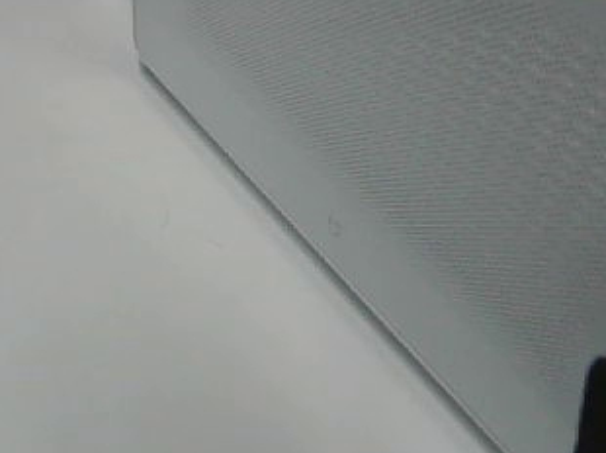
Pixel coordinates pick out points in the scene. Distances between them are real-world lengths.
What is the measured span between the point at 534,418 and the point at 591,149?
0.424 ft

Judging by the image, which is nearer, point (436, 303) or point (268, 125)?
point (436, 303)

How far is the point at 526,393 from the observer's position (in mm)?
375

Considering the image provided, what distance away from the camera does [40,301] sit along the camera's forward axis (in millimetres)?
433

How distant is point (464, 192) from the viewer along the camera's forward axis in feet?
1.153

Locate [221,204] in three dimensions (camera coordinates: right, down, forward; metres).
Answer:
(-0.041, -0.011, 0.484)

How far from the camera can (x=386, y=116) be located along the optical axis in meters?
0.370

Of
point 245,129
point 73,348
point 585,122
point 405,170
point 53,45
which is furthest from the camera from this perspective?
point 53,45

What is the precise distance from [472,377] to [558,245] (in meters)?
0.100

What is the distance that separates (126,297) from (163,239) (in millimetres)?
40

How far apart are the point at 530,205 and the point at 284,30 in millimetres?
134

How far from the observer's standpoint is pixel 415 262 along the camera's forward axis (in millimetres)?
397

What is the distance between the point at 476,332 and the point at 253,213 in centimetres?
14.2

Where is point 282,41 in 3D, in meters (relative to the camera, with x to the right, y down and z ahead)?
(-0.009, -0.078, 0.406)

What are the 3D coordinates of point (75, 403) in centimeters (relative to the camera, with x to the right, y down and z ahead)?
(-9.6, 7.5, 40.1)

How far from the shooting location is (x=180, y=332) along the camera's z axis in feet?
1.409

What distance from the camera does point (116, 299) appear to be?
1.436 ft

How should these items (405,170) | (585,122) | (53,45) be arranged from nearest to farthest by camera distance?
(585,122) → (405,170) → (53,45)

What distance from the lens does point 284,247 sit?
1.539 feet

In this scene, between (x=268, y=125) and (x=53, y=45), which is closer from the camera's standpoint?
(x=268, y=125)

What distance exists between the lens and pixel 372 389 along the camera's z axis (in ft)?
1.382

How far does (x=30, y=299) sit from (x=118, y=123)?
0.124 metres

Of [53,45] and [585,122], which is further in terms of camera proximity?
[53,45]
